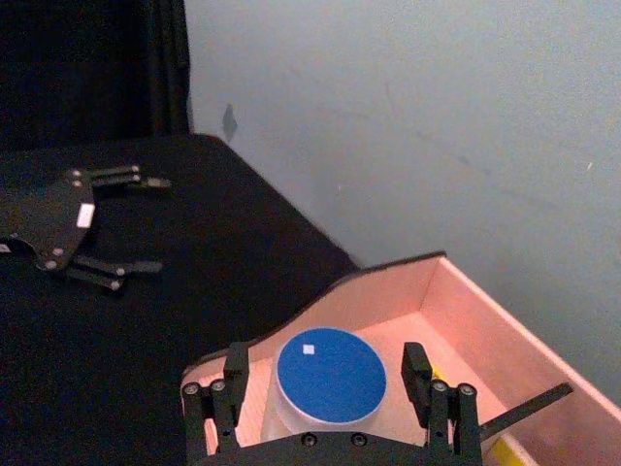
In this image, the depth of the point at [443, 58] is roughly 12.3in.
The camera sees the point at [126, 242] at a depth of 18.4in.
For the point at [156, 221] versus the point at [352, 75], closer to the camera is the point at [352, 75].
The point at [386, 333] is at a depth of 11.0in.
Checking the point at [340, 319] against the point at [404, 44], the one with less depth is the point at [340, 319].
